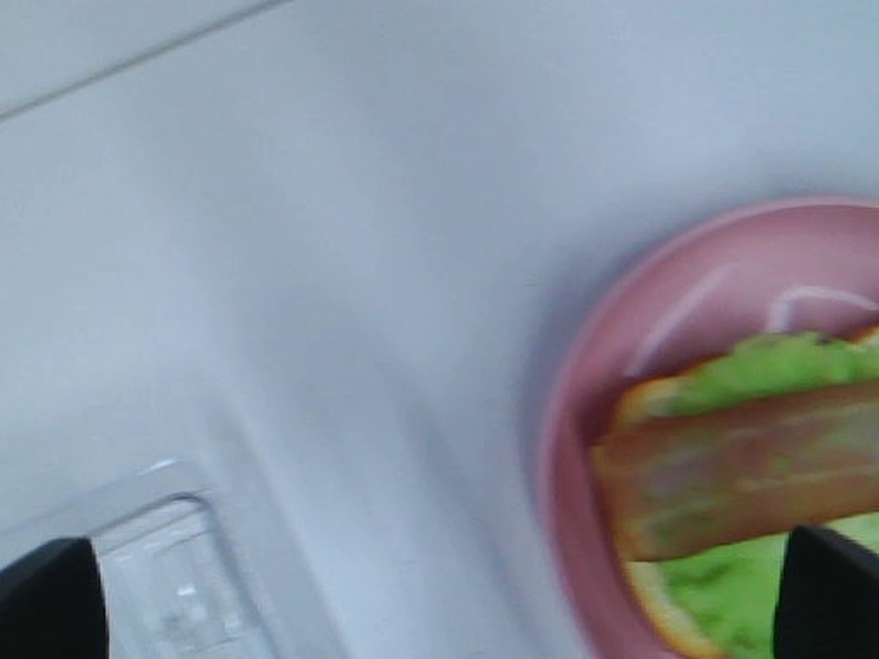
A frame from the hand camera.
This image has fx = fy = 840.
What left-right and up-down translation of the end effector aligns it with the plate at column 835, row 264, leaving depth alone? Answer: 0.143m right; 0.001m up.
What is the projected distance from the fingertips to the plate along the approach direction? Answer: 0.190m.
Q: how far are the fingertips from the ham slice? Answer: 0.173m.
